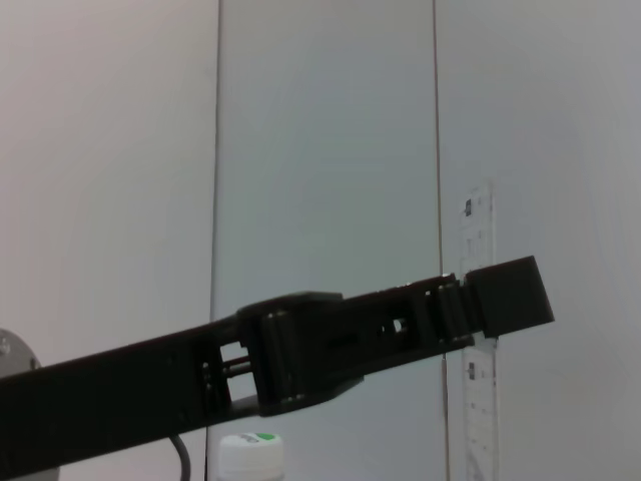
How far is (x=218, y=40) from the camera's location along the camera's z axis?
877mm

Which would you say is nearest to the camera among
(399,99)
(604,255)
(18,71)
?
(604,255)

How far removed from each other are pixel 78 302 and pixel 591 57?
0.599m

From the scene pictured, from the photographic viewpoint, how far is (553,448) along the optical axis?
1.480ft

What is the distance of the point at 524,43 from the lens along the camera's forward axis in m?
0.503

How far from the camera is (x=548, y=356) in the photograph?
460 millimetres

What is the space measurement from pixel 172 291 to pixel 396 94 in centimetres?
39.6

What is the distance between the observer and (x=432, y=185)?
1.838ft

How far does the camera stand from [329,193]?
670 millimetres

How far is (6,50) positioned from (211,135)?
266mm

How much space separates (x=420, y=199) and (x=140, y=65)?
0.448m

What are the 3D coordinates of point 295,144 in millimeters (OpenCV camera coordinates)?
(-38, -116, 724)

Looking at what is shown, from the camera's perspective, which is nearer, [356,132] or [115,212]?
[356,132]

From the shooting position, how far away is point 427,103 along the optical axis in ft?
1.888

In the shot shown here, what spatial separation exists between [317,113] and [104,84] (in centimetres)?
28.3

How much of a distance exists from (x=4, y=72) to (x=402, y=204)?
48.4cm

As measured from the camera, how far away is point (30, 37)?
0.724 metres

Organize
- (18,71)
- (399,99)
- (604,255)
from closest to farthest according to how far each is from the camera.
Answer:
(604,255), (399,99), (18,71)

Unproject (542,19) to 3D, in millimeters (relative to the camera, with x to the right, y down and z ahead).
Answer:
(173, -179, 493)

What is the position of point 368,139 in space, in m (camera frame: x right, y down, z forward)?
(0.042, -0.106, 0.630)

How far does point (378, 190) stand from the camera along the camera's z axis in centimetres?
61.3

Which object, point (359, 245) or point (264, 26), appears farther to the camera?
point (264, 26)
